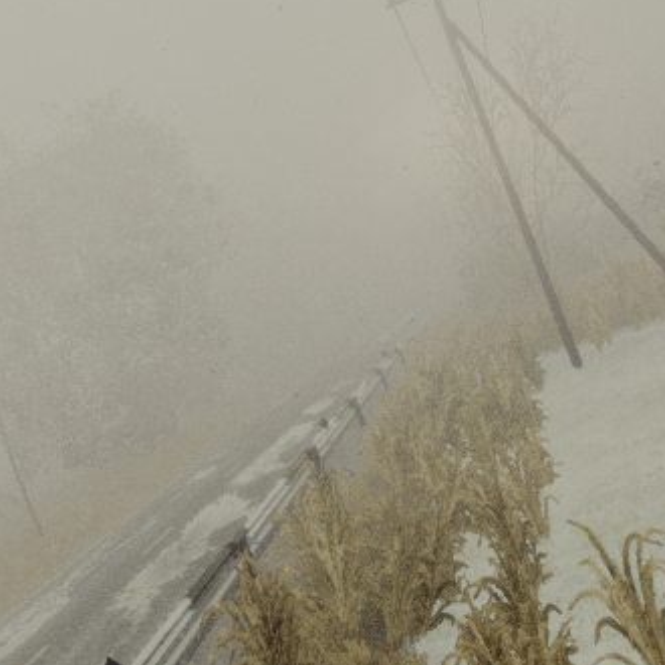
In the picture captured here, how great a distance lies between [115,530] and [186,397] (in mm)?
23895

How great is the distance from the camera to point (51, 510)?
30.0 meters

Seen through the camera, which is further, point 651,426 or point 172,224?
point 172,224

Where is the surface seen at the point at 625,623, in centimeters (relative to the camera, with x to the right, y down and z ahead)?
(278, 267, 688)

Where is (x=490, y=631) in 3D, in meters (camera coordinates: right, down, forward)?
(1.47, 2.72, 6.79)

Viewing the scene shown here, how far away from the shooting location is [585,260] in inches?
1341

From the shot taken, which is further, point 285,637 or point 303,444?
point 303,444

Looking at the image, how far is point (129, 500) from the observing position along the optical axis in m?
26.4

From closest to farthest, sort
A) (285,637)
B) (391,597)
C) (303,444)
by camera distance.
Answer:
(285,637)
(391,597)
(303,444)

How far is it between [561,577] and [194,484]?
14968 mm

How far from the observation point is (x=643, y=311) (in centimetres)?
2085

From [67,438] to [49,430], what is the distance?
260 inches

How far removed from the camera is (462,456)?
11.4 metres

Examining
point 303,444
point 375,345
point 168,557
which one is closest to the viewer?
point 168,557

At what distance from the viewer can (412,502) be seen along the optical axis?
43.0 feet

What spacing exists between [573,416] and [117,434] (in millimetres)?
22162

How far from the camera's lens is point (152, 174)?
31.9m

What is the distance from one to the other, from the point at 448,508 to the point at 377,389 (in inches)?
625

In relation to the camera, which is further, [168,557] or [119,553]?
[119,553]

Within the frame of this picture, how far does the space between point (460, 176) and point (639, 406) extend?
30.7m

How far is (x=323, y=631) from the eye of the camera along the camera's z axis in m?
9.15
